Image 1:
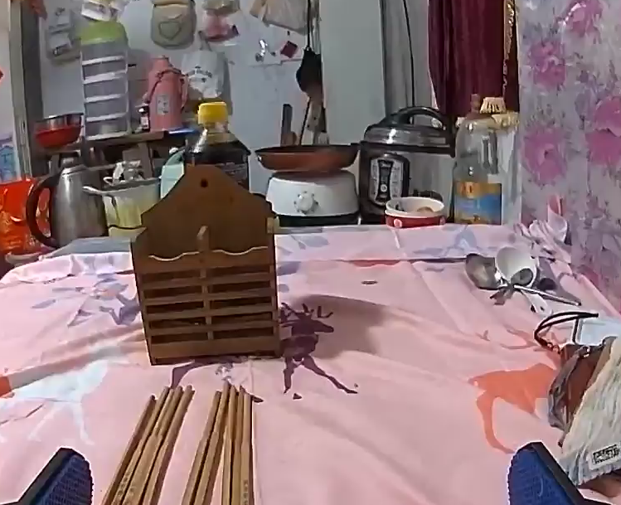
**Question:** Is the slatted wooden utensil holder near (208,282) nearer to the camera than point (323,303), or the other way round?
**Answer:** the slatted wooden utensil holder near (208,282)

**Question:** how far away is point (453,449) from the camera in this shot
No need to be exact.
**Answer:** 355 millimetres

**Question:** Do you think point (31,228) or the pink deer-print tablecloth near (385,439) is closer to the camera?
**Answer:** the pink deer-print tablecloth near (385,439)

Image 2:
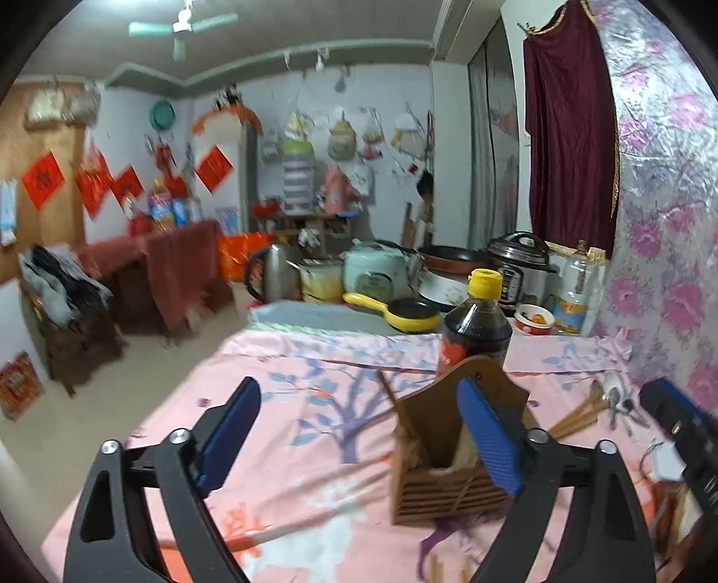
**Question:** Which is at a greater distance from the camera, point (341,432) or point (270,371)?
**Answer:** point (270,371)

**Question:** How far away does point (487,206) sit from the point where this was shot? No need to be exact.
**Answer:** 2006 millimetres

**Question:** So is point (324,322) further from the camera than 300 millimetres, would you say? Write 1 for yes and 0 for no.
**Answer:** 1

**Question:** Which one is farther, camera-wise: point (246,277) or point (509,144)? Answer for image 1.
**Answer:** point (509,144)

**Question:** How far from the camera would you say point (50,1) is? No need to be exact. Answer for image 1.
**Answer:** 2446 millimetres

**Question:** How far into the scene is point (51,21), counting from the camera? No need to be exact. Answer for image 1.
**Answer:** 2463 millimetres

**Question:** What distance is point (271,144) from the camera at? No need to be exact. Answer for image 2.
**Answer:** 2155 millimetres

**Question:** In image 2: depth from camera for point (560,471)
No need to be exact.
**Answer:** 56 millimetres

